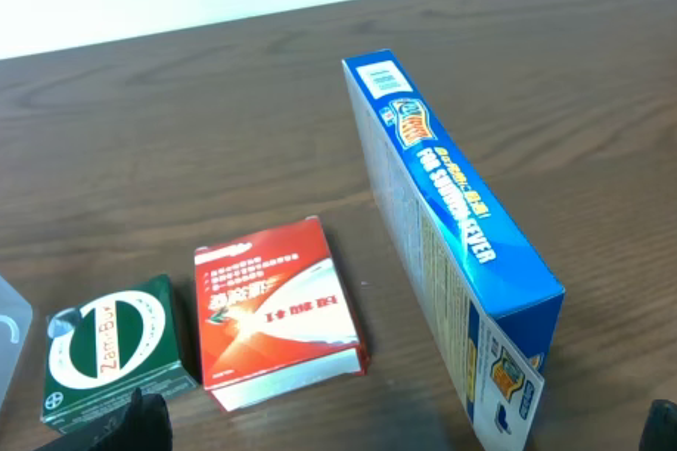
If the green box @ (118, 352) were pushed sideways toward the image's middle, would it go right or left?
Right.
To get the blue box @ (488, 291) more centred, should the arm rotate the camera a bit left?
No.
